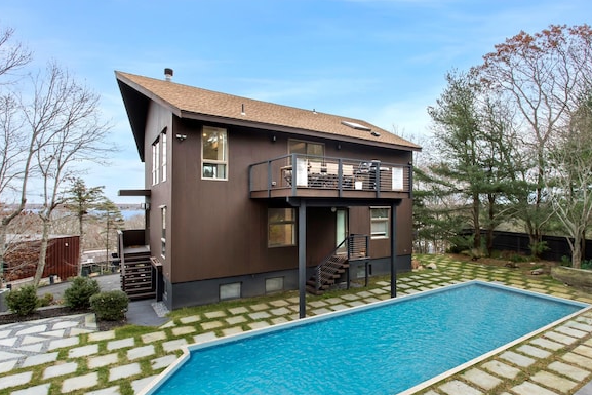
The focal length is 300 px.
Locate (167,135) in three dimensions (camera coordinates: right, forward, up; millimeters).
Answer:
(-3424, 8207, 1640)

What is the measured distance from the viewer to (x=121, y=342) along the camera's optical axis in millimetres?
5742

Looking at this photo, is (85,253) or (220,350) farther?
(85,253)

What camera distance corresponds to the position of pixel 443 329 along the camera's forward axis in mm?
6433

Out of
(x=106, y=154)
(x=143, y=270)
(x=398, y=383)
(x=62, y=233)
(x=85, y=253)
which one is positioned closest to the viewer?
(x=398, y=383)

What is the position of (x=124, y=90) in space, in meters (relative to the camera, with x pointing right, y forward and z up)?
(-5.78, 10.42, 3.59)

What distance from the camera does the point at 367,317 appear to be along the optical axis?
23.8ft

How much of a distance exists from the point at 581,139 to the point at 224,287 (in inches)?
505

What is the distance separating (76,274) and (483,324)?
20.6m

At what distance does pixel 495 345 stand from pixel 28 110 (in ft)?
47.7

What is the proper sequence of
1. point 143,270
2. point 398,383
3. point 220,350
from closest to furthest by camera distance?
1. point 398,383
2. point 220,350
3. point 143,270

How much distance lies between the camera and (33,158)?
10.4 metres

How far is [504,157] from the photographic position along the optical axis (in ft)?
46.3

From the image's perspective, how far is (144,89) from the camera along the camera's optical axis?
8199 mm

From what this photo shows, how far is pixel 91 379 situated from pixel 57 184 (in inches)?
392

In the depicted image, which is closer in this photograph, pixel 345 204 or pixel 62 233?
pixel 345 204

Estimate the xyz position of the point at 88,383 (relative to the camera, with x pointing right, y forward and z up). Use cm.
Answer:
(-300, 437, -269)

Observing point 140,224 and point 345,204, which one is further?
point 140,224

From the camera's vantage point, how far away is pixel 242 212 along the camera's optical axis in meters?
8.50

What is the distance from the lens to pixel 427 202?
1656 centimetres

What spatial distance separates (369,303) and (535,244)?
404 inches

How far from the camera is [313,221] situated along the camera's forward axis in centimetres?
981

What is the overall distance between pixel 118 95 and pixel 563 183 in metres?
16.7
